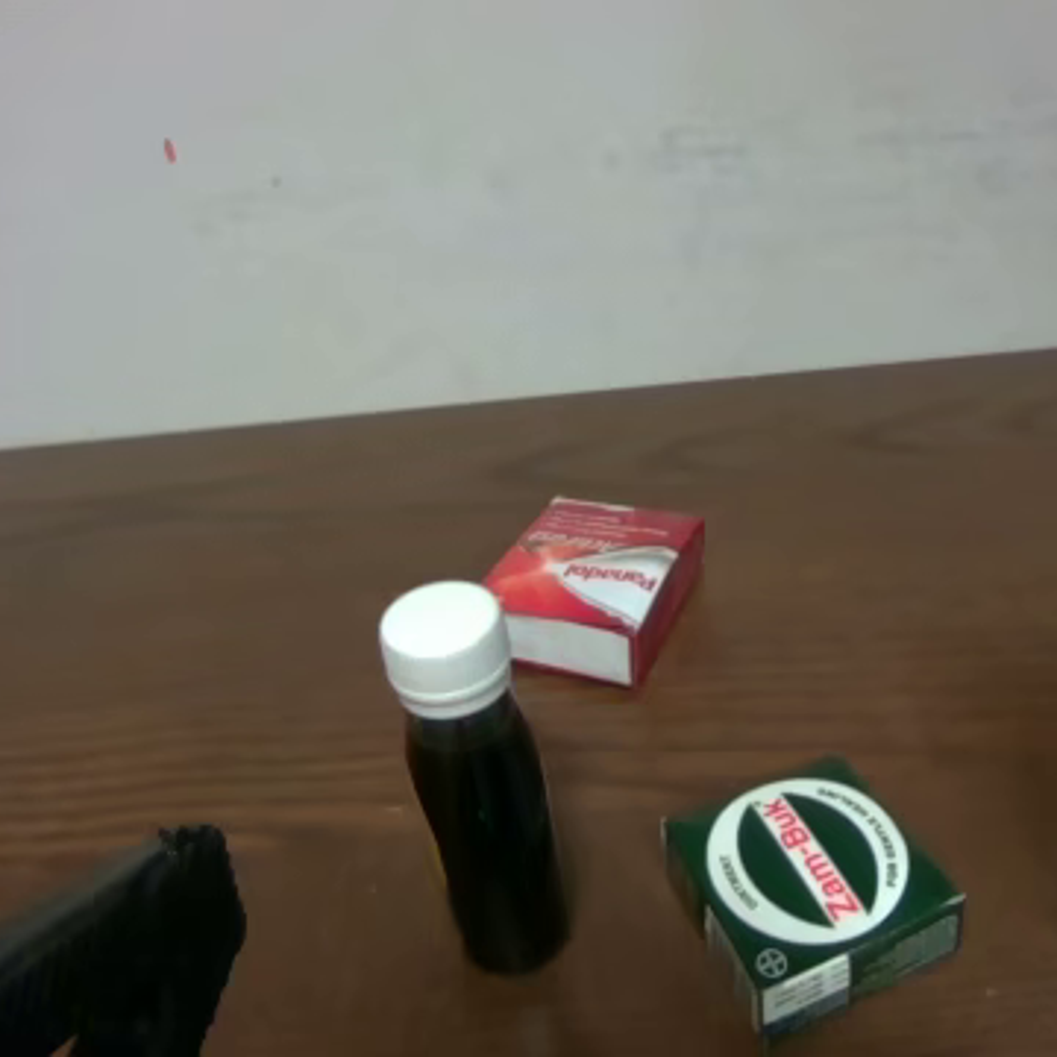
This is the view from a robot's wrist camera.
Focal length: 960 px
the dark green carton at x=823, y=905 span across (inches) = 2.4
nearer of the red cardboard ActiFast carton at x=594, y=574 and the dark green carton at x=823, y=905 = dark green carton
